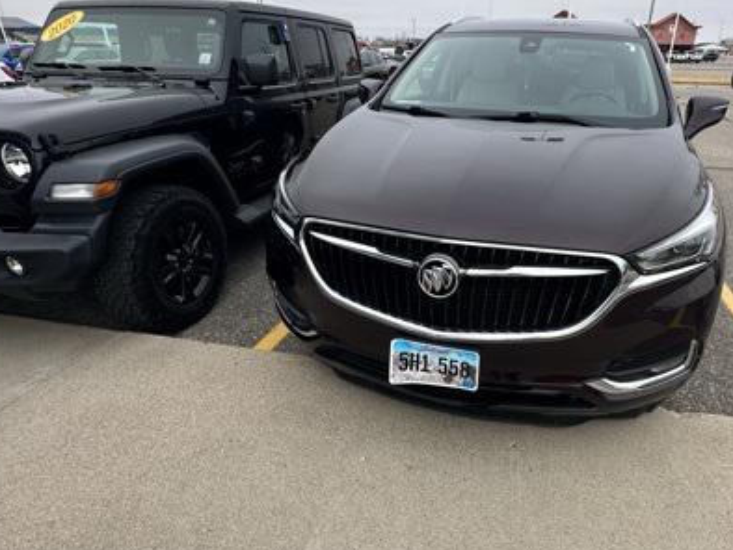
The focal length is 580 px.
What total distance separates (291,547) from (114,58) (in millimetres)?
3674

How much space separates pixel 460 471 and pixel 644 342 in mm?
877

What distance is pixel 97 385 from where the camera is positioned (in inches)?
117

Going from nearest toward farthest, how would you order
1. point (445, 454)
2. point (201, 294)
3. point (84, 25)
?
point (445, 454) < point (201, 294) < point (84, 25)

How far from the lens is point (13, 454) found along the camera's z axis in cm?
255

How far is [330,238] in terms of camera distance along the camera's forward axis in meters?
2.22

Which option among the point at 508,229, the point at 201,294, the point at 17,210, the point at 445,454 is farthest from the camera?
the point at 201,294

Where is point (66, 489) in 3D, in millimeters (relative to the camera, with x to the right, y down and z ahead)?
(-1098, 802, 2337)

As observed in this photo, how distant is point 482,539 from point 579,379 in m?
0.64

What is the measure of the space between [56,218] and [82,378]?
78cm

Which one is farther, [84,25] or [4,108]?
[84,25]

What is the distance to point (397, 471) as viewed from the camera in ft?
7.46

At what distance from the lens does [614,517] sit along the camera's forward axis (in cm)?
197

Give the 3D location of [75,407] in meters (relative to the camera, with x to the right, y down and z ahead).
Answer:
(-1.29, 0.60, 2.82)

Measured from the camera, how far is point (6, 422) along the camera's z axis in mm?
2754

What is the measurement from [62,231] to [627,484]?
2.73m

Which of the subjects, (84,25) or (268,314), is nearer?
(268,314)

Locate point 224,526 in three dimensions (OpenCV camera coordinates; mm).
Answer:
(-482, 881, 2105)

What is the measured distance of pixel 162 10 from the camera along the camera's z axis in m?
4.30

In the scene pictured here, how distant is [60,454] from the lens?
2.53 metres

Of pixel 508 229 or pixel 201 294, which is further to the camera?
pixel 201 294

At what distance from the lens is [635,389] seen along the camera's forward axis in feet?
6.25

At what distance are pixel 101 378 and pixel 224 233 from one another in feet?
3.68
